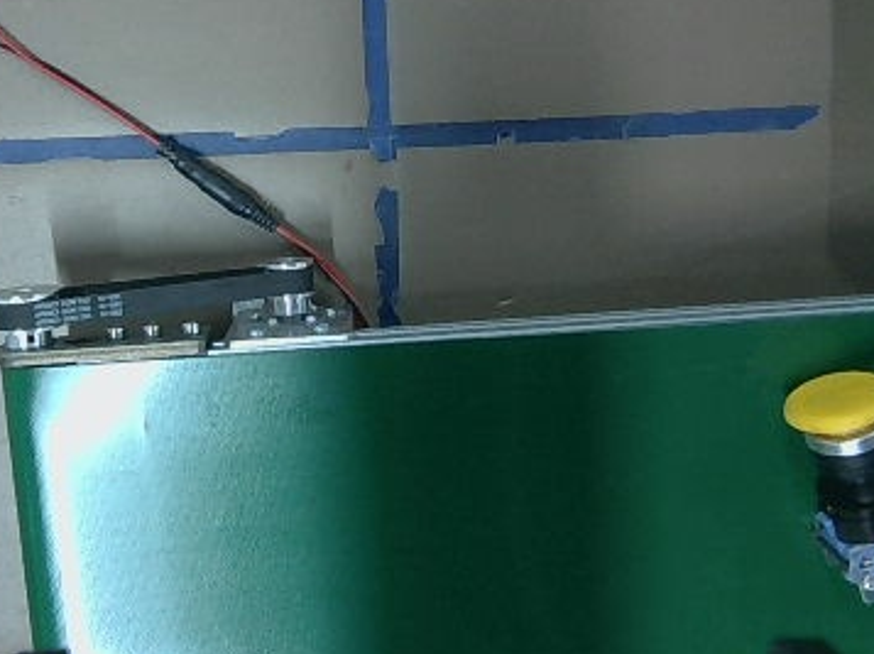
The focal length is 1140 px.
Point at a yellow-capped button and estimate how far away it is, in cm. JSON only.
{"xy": [836, 405], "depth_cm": 41.9}
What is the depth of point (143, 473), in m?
0.43
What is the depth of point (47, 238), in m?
0.49
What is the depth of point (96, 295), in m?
0.43
